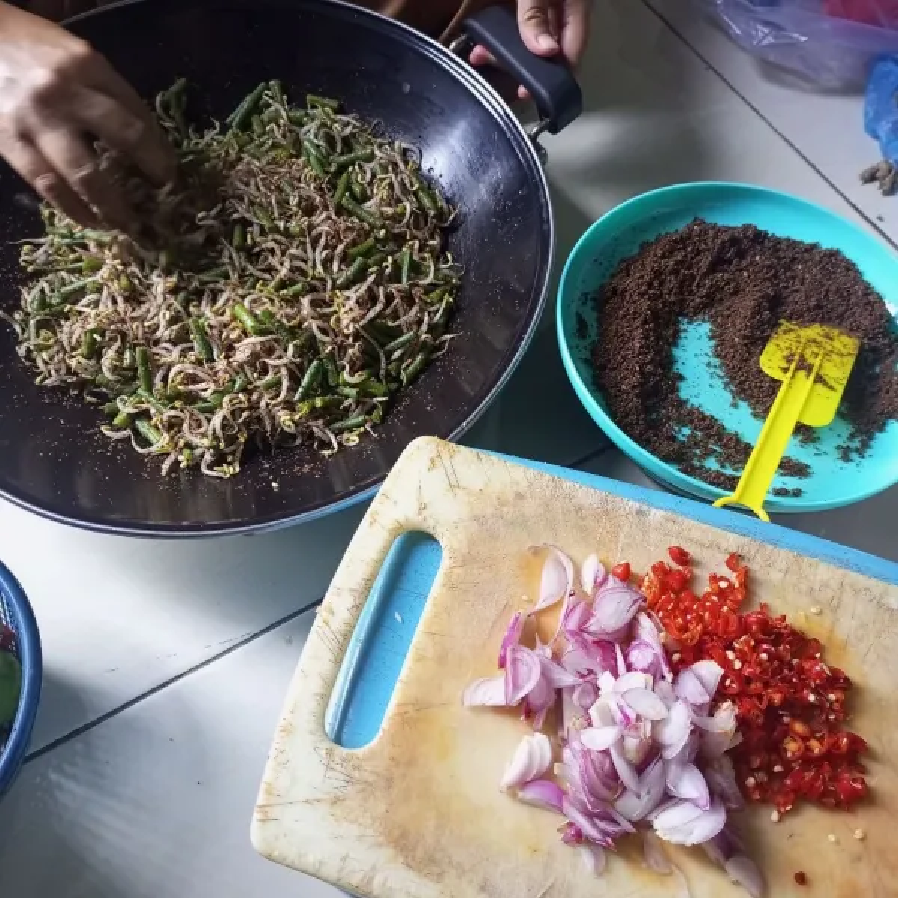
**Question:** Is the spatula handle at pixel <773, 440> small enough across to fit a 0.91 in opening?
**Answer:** Yes

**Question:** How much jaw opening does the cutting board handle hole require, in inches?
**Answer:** Width-wise, the cutting board handle hole comes in at 0.9 in.

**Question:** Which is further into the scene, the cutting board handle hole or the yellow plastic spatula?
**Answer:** Between the cutting board handle hole and the yellow plastic spatula, the greater distance from the camera belongs to the yellow plastic spatula.

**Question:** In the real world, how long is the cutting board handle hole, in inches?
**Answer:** Physically, the cutting board handle hole is about 3.6 in in length.

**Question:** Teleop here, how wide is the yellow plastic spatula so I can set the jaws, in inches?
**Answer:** To grasp the yellow plastic spatula, the gripper must open about 1.7 in.

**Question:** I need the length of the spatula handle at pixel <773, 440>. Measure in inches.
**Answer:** The longest measurement of the spatula handle at pixel <773, 440> is around 3.1 in.

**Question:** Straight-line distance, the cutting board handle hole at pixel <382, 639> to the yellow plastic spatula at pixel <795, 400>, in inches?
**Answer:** The Euclidean distance from the cutting board handle hole at pixel <382, 639> to the yellow plastic spatula at pixel <795, 400> measures 9.5 in.

